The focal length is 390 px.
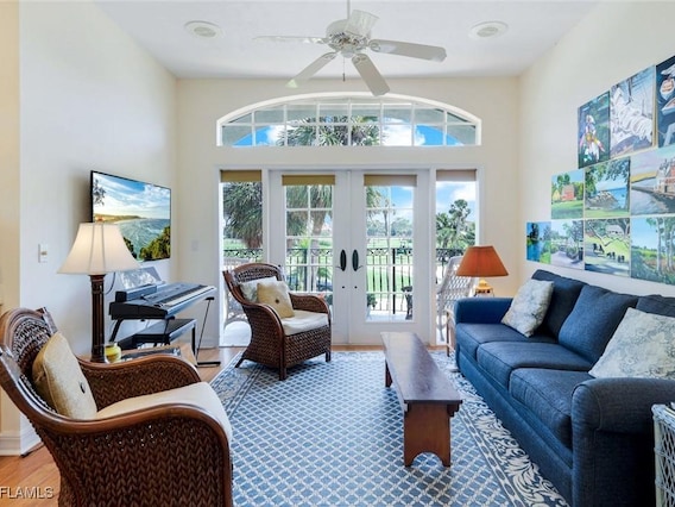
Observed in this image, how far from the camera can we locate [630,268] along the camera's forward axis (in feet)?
8.87

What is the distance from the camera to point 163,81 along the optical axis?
14.2ft

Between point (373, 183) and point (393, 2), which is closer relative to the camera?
point (393, 2)

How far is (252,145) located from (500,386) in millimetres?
3732

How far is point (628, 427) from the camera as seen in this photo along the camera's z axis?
158 cm

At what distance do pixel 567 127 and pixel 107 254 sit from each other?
383 cm

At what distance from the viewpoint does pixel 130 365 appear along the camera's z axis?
2.05 m

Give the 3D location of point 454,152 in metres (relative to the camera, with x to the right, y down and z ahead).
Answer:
(1.40, -1.19, 4.59)

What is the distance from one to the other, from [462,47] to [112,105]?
3251 millimetres

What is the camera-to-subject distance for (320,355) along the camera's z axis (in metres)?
3.99

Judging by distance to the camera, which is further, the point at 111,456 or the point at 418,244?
the point at 418,244

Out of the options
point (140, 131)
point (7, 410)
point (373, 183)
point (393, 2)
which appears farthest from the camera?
point (373, 183)

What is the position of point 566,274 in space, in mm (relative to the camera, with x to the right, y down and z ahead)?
(2102, 190, 3506)

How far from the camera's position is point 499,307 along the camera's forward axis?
3.55m

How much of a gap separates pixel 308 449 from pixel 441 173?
3454 millimetres

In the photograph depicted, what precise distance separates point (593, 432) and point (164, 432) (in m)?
1.78

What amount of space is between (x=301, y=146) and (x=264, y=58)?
101 cm

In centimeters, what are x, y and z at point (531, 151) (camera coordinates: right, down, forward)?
(213, -111, 420)

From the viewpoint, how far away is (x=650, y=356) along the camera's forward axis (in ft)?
6.23

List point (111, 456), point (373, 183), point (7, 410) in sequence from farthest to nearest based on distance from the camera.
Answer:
point (373, 183) > point (7, 410) > point (111, 456)

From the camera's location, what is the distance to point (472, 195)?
472cm

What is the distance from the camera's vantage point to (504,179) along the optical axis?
4.55 m

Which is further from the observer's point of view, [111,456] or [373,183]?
[373,183]
